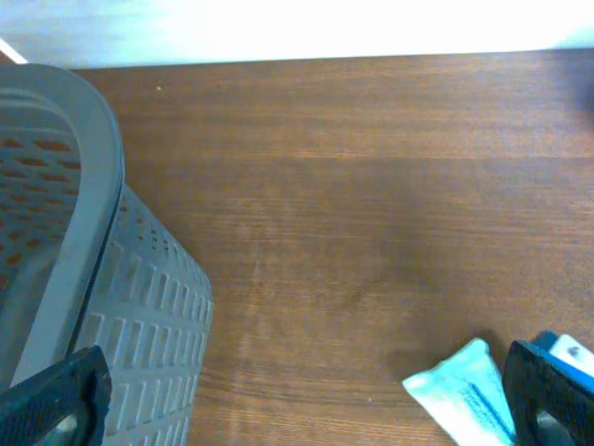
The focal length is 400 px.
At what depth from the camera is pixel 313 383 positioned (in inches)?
15.77

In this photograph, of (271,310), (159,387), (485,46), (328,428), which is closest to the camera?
(159,387)

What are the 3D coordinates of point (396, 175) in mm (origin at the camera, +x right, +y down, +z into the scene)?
(116, -55, 463)

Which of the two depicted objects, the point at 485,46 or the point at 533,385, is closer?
the point at 533,385

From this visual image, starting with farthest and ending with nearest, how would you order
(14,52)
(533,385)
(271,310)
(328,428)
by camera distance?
(14,52) > (271,310) > (328,428) > (533,385)

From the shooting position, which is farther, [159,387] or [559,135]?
[559,135]

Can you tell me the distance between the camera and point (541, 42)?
47.8cm

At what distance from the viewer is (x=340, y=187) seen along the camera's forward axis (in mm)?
470

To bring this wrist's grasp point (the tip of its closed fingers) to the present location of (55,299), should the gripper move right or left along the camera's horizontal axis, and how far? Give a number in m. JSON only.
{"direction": "left", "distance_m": 0.100}

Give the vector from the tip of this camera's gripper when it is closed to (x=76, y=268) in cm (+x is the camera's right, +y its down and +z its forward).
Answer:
(-9.4, -1.5, 7.4)

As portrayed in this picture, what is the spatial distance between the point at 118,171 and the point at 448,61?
45.6cm

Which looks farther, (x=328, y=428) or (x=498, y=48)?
(x=498, y=48)

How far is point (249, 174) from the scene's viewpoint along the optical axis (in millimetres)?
498

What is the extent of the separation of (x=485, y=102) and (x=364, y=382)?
0.35m

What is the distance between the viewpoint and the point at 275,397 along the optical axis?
1.322 feet

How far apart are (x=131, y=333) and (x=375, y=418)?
24.9 centimetres

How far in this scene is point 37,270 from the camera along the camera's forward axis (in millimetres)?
466

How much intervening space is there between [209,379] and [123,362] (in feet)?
0.64

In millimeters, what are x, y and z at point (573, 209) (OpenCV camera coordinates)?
(294, -14, 413)

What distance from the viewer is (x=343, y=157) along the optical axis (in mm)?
483

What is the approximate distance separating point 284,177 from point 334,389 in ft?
0.80

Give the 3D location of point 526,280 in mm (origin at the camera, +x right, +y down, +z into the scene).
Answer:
(233, 59, 398)

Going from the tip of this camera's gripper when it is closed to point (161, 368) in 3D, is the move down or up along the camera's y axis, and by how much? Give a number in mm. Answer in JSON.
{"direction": "down", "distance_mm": 76}

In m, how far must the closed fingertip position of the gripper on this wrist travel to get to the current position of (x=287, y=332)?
0.34

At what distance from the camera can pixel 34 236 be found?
0.45 m

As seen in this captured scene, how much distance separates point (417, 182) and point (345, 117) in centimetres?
12.4

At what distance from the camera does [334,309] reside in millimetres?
423
